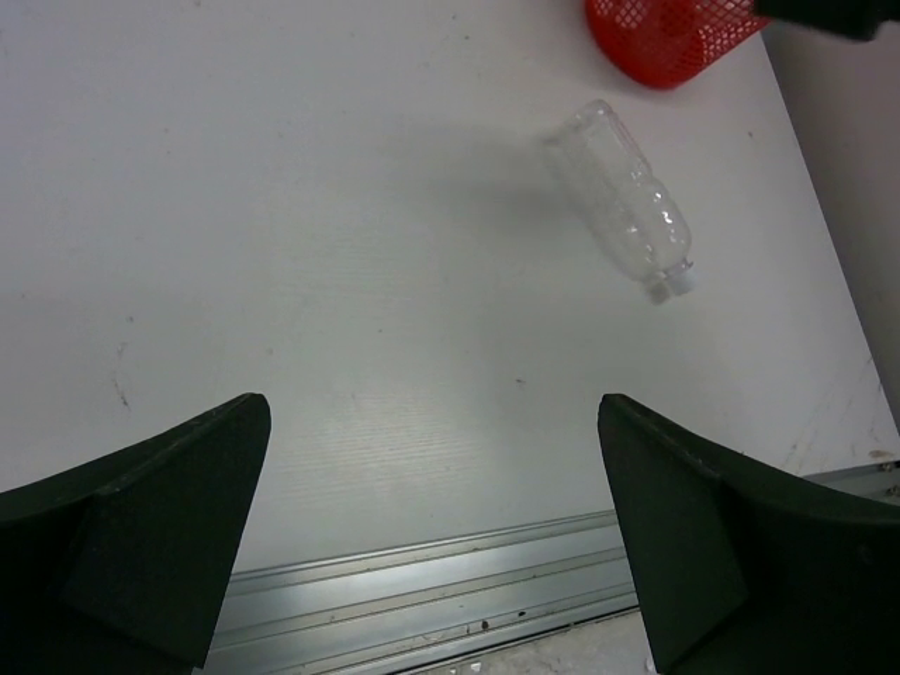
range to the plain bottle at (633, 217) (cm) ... 57.0
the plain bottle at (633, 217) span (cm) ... 21.9
